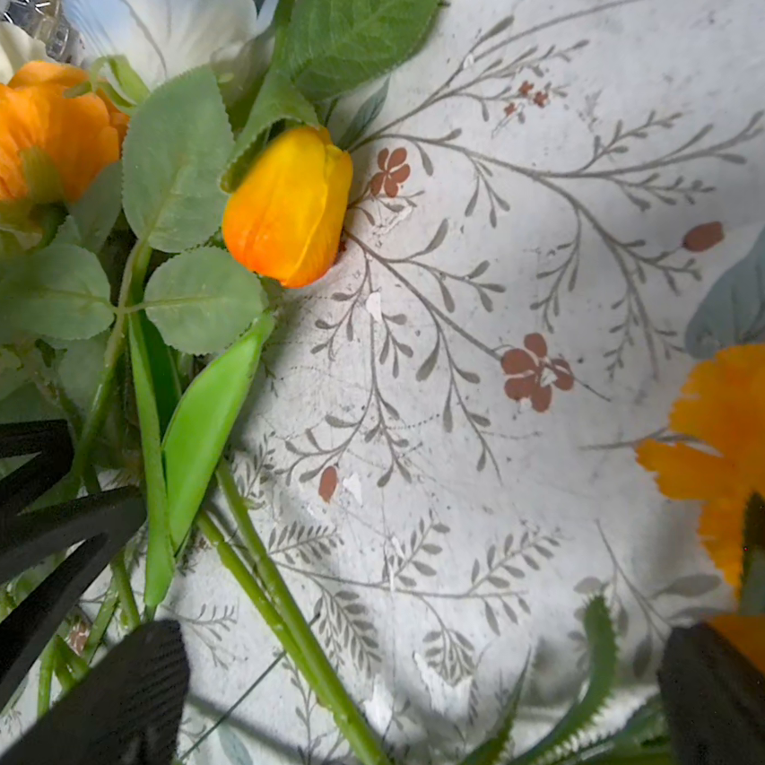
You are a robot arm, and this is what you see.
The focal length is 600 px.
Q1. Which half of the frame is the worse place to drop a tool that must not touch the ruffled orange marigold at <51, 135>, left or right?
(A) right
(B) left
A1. B

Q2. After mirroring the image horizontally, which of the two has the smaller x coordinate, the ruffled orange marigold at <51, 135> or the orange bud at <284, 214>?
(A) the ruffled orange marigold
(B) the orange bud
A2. B

